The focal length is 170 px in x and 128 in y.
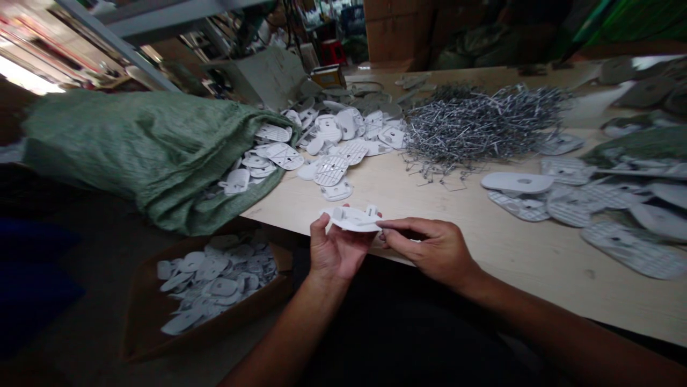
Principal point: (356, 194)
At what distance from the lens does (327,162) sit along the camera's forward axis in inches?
20.32

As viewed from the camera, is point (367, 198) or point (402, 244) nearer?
point (402, 244)

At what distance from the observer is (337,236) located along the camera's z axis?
1.017 feet

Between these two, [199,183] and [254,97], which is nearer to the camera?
[199,183]

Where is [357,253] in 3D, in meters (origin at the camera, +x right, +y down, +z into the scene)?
(0.001, 0.129, 0.280)

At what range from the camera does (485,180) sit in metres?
0.42

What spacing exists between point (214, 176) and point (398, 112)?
67.3 cm

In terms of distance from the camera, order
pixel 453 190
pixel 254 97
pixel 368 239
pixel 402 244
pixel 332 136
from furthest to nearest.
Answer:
pixel 254 97, pixel 332 136, pixel 453 190, pixel 368 239, pixel 402 244

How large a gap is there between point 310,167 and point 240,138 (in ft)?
0.83

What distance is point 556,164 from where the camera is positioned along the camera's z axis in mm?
428

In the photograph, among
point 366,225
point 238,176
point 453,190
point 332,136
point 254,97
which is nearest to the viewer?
point 366,225

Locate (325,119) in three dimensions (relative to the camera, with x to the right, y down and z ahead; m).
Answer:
(-0.113, -0.350, 0.605)

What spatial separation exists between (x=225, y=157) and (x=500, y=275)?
30.44 inches

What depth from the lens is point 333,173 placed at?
499 mm

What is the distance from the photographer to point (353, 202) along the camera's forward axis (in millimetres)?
453

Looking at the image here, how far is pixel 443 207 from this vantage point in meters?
0.41

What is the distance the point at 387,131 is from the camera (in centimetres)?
57.0

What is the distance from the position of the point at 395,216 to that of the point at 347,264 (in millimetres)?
197

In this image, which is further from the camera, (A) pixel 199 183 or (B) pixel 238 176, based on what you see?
(B) pixel 238 176

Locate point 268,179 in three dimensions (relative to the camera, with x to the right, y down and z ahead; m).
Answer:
(-0.280, -0.061, 0.538)

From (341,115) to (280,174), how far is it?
0.34m

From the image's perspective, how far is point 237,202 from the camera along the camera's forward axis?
1.622 feet

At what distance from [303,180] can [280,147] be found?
17.7 cm
